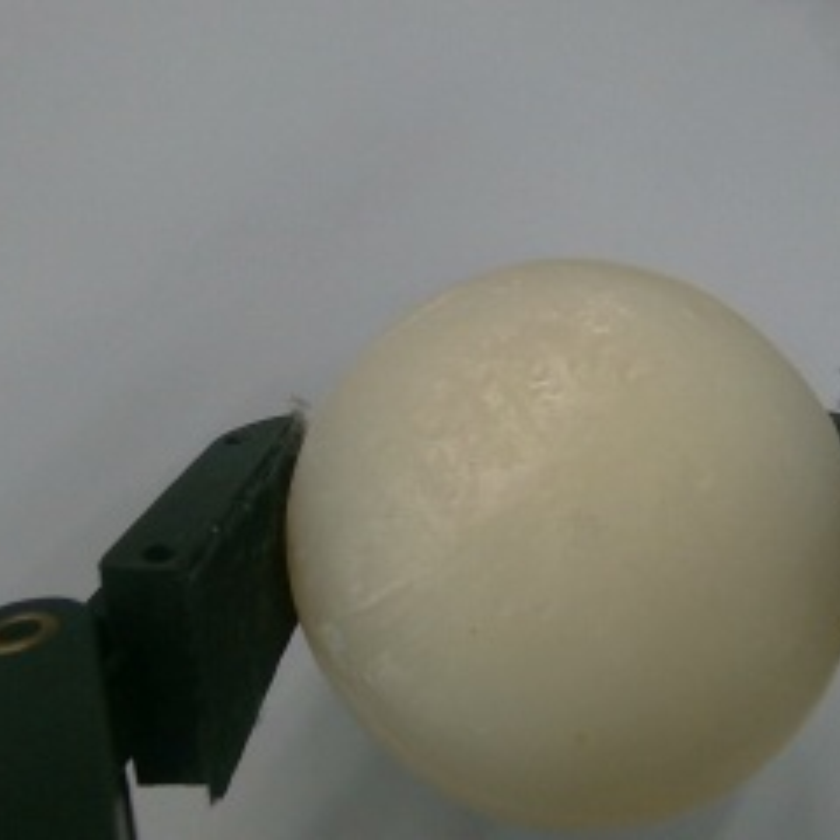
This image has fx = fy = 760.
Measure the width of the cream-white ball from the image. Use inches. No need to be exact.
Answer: Approximately 2 in.
